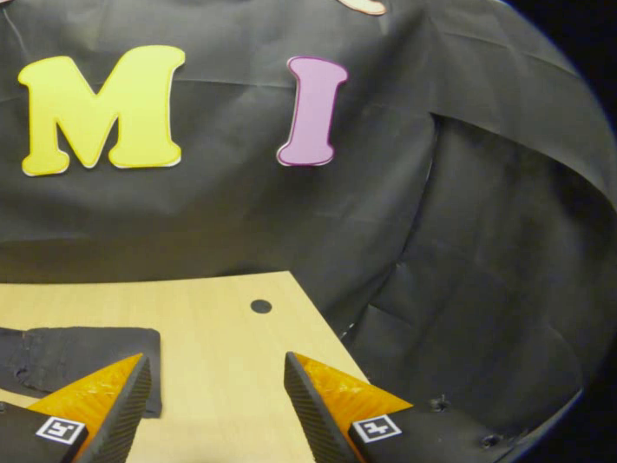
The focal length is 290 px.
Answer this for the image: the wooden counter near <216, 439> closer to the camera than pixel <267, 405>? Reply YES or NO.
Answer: YES
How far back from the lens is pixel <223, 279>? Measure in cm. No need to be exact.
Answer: 73 cm
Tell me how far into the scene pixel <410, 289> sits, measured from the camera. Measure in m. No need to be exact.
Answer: 0.94 m
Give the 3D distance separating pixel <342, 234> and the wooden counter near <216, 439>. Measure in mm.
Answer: 675 mm
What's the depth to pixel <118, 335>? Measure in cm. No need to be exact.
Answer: 43 cm
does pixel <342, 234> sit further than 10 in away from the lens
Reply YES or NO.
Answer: YES
